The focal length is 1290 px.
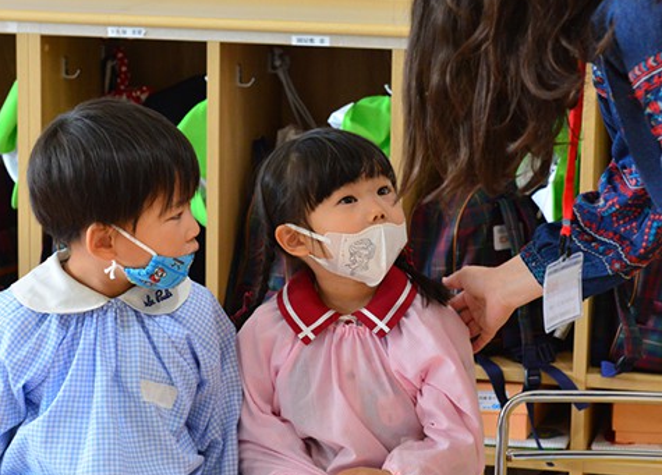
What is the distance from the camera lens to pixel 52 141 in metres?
1.94

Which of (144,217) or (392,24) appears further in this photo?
(392,24)

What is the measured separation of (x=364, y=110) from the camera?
290 cm

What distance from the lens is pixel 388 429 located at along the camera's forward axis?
2.04 meters

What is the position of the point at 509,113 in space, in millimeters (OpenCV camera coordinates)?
(184, -128, 1333)

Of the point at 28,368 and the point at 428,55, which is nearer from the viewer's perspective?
the point at 428,55

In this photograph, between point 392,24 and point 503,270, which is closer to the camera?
point 503,270

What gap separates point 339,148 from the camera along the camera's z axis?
2.09 metres

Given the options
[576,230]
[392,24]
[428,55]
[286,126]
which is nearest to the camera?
[428,55]

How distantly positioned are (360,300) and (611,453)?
0.51 m

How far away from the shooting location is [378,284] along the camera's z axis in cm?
209

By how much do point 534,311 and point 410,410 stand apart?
919mm

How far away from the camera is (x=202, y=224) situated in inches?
119

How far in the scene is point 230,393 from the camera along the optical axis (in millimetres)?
2042

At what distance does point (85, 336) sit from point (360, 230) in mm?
461

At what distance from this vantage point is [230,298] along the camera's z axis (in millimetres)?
2970

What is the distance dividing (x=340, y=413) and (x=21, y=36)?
1339mm

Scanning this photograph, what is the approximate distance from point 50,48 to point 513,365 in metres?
1.29

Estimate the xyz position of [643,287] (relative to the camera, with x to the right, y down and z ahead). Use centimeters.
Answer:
(69, 11, 286)

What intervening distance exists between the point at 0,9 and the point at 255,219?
74 cm

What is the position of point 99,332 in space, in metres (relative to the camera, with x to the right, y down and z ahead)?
(-0.35, 0.14, 1.93)

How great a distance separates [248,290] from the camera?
9.68ft

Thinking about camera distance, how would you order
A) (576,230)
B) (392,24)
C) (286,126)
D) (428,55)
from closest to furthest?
(428,55)
(576,230)
(392,24)
(286,126)
